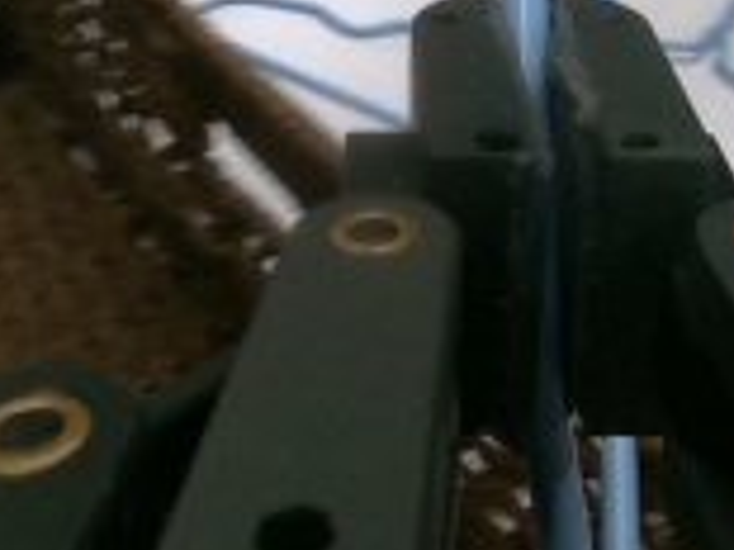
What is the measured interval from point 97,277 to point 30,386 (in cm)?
28.0

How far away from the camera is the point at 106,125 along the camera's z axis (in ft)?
1.107

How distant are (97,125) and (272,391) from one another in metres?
0.301

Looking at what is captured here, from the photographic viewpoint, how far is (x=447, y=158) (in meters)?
0.086

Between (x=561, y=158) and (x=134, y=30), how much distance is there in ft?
0.697

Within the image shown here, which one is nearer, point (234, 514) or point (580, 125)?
point (234, 514)

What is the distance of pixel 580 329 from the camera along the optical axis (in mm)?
90

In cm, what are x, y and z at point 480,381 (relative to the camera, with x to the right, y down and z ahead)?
(1.0, 0.9, 9.2)

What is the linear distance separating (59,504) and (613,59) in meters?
0.067

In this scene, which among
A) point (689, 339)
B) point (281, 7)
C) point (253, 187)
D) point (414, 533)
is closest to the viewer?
point (414, 533)

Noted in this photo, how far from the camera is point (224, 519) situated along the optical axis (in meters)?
0.057

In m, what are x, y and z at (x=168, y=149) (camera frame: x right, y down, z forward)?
(-0.057, -0.037, 0.303)

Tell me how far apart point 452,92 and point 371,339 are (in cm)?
3.5

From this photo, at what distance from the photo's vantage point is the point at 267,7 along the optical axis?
432 mm

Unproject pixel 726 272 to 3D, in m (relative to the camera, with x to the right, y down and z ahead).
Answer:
(0.026, 0.000, 0.073)

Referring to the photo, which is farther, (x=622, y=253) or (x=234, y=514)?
(x=622, y=253)

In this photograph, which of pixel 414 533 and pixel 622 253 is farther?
pixel 622 253

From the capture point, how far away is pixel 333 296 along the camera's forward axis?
74 millimetres

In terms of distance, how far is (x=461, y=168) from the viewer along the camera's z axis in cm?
8.6

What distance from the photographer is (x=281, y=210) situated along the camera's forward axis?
0.363 m

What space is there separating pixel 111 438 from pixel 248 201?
226 millimetres

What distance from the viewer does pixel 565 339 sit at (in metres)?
0.094

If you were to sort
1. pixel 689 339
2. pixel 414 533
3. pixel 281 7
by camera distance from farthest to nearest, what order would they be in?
1. pixel 281 7
2. pixel 689 339
3. pixel 414 533
